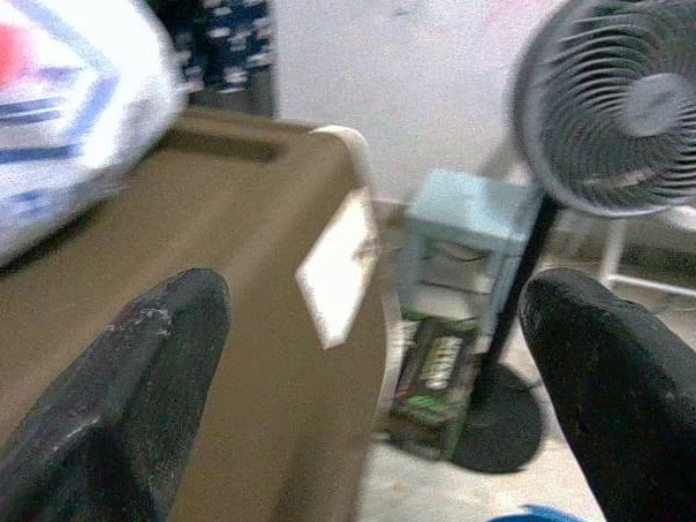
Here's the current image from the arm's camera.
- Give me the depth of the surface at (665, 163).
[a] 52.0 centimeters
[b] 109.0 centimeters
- a
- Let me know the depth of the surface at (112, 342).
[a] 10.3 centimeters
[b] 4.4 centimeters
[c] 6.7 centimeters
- c
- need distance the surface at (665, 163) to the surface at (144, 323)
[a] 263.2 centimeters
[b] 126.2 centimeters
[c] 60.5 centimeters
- c
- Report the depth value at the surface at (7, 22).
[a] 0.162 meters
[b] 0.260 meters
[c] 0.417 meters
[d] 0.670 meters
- a
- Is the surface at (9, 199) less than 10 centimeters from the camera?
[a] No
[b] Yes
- a
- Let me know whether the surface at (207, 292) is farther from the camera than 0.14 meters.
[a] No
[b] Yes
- a
